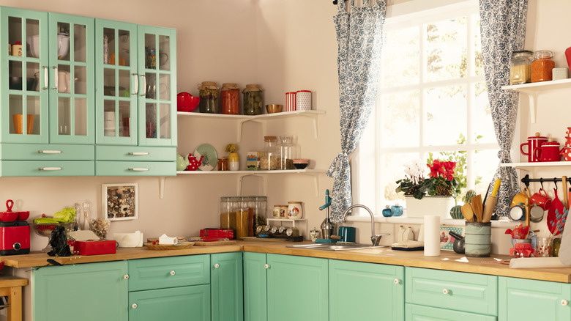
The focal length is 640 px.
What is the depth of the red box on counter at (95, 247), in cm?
398.6
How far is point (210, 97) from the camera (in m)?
5.070
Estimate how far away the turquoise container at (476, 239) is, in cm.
360.7
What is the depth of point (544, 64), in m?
3.506
